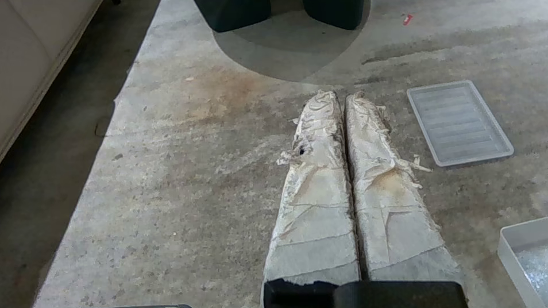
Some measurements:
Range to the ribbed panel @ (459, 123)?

About 953 millimeters from the camera.

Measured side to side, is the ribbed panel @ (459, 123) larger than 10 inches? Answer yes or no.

No

